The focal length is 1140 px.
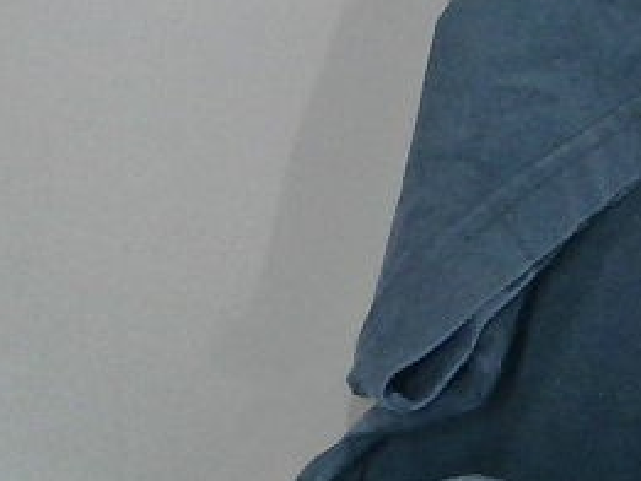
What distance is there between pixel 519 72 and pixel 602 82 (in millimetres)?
28

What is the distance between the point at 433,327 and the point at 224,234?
68mm

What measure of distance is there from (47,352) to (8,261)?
28 millimetres

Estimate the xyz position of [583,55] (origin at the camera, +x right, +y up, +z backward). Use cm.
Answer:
(7.8, 5.5, -34.0)

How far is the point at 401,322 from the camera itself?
0.919 ft

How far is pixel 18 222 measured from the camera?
31.0 centimetres

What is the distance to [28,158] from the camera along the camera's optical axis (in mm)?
320

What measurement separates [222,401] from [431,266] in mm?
64

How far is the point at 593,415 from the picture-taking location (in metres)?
0.311

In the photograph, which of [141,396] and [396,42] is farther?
[396,42]

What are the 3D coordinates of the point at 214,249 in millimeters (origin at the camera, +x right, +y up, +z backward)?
(-28, -2, -312)

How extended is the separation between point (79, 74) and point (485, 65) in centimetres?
11.6

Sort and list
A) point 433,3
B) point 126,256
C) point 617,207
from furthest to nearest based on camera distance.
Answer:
point 433,3, point 617,207, point 126,256

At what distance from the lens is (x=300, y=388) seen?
0.300m

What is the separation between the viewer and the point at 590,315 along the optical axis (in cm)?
32.1

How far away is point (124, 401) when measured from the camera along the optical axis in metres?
0.290

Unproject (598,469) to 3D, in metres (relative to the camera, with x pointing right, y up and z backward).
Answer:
(0.076, -0.063, -0.307)

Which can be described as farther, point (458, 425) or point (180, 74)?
point (180, 74)

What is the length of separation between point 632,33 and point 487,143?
0.069m

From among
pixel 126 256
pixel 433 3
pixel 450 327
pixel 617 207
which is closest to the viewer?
pixel 450 327

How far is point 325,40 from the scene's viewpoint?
0.354 metres

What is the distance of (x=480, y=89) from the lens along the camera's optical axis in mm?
324

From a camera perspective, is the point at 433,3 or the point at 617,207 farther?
the point at 433,3
